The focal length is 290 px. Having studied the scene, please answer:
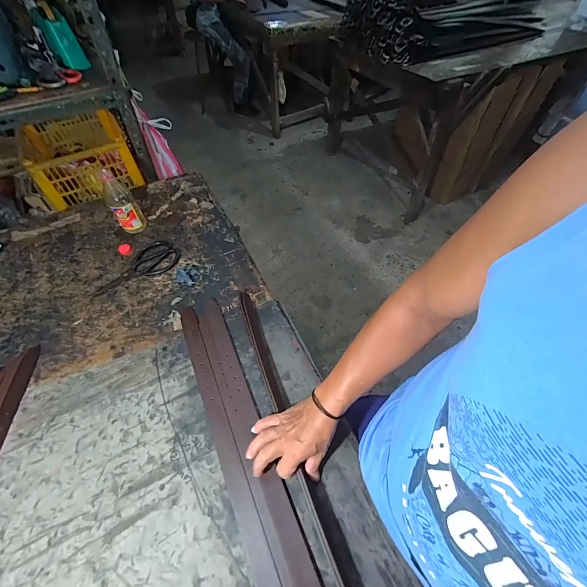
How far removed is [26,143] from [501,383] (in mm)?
1531

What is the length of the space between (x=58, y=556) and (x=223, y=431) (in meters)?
0.28

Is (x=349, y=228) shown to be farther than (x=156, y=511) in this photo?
Yes

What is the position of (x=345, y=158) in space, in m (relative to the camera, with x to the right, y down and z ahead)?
(0.443, -1.151, 2.500)

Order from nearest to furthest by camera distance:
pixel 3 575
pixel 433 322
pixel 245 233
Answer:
pixel 433 322 → pixel 3 575 → pixel 245 233

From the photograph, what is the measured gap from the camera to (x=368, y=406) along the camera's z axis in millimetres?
563

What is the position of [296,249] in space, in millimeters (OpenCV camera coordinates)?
(19, -286, 1915)

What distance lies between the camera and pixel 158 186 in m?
0.94

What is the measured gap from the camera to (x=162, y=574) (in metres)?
0.41

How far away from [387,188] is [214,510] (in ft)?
7.43

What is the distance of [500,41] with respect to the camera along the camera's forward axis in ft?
5.57

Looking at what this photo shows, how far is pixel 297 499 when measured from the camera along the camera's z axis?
0.46m

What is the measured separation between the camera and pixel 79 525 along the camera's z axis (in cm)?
44.7

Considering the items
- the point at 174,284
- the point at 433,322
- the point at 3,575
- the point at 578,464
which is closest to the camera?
the point at 578,464

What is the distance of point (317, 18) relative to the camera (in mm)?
2116

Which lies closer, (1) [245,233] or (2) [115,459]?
(2) [115,459]

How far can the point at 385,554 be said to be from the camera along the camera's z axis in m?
0.42

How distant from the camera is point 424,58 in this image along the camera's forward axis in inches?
58.91

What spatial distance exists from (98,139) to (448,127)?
70.91 inches

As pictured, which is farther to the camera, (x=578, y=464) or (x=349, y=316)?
(x=349, y=316)

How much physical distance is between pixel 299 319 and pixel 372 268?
593 mm

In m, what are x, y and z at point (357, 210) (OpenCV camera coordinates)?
(0.468, -0.601, 2.128)

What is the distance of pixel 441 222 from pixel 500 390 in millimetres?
2236
